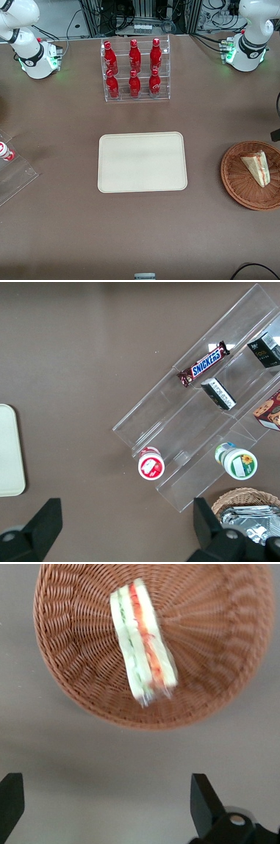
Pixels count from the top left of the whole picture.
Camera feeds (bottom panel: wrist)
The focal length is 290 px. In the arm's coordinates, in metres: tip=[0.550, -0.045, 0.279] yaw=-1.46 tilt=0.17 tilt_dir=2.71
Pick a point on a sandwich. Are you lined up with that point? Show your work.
Sandwich: at (142, 643)
Spot straight below the gripper: (130, 691)
Gap right in the image ≈ 0.011 m
Gap up in the image ≈ 0.046 m
Image right, in the arm's axes = (cos(yaw), sin(yaw)) = (cos(-1.46), sin(-1.46)) = (0.111, -0.994)
Image up, in the arm's axes = (-sin(yaw), cos(yaw)) = (0.994, 0.111)
Move = gap right * image right + gap up * image up = 0.011 * (0.111, -0.994) + 0.046 * (0.994, 0.111) = (0.047, -0.006) m
New position = tip + move = (0.550, -0.045) + (0.047, -0.006) = (0.597, -0.051) m
Length of the move = sqrt(0.047^2 + (-0.006)^2) = 0.047 m
Lined up (within 0.02 m)? 0.047 >= 0.02, so no
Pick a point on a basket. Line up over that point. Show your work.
Basket: at (216, 594)
Spot straight below the gripper: (130, 691)
Gap right in the image ≈ 0.105 m
Gap up in the image ≈ 0.098 m
Image right, in the arm's axes = (cos(yaw), sin(yaw)) = (cos(-1.46), sin(-1.46)) = (0.111, -0.994)
Image up, in the arm's axes = (-sin(yaw), cos(yaw)) = (0.994, 0.111)
Move = gap right * image right + gap up * image up = 0.105 * (0.111, -0.994) + 0.098 * (0.994, 0.111) = (0.109, -0.093) m
New position = tip + move = (0.550, -0.045) + (0.109, -0.093) = (0.659, -0.138) m
Length of the move = sqrt(0.109^2 + (-0.093)^2) = 0.143 m
Lined up before moving (within 0.02 m)? 0.143 >= 0.02, so no
